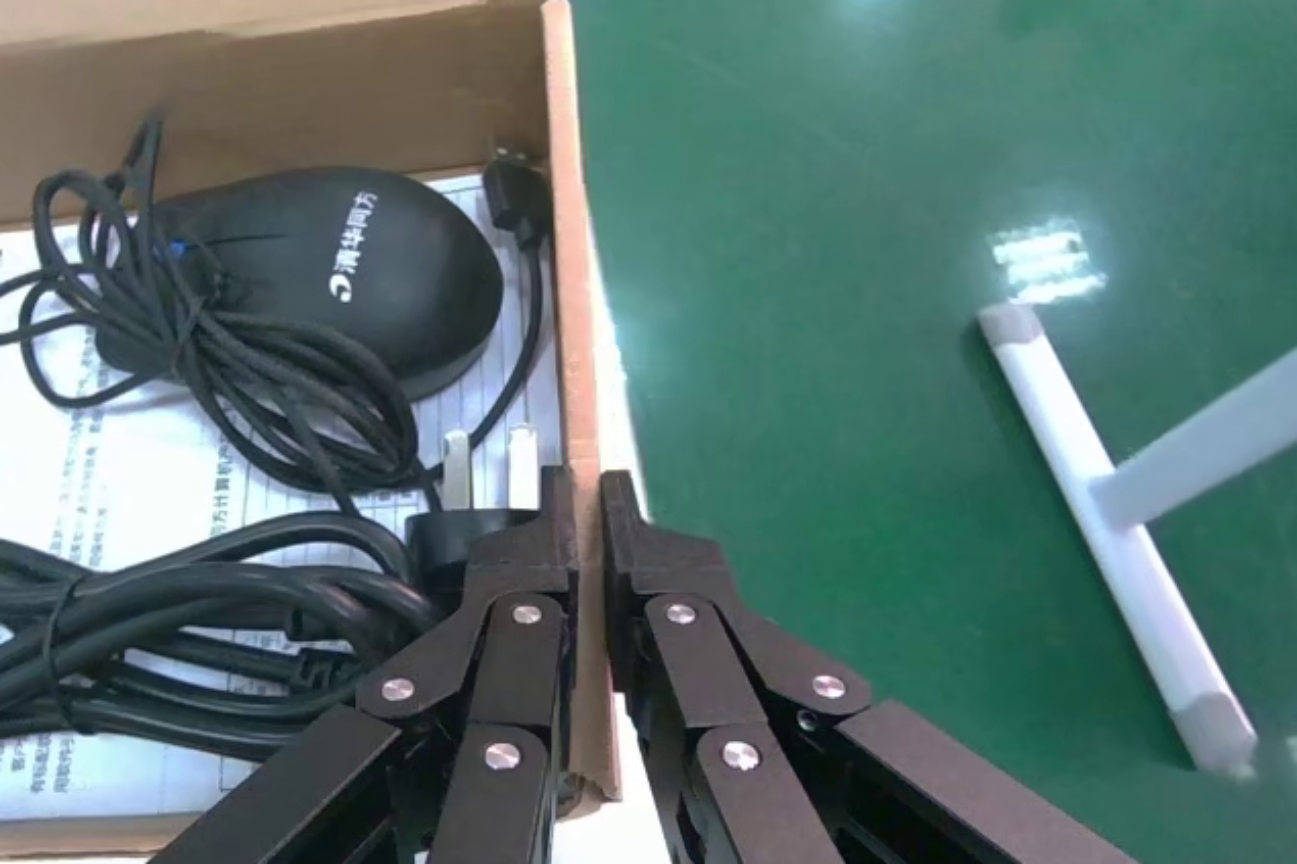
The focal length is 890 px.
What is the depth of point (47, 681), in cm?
16.8
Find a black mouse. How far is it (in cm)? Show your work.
Position in the image: (338, 248)
Endpoints: (298, 320), (369, 170)
Size in the image = √((369 - 298)² + (320 - 170)²) = 166 px
Physical size ≈ 4.1 cm
Distance from the camera = focal length × physical size / size in the image = 890 × 4.1 / 166 = 22.0 cm
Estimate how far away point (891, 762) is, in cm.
8.7
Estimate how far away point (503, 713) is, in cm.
9.4
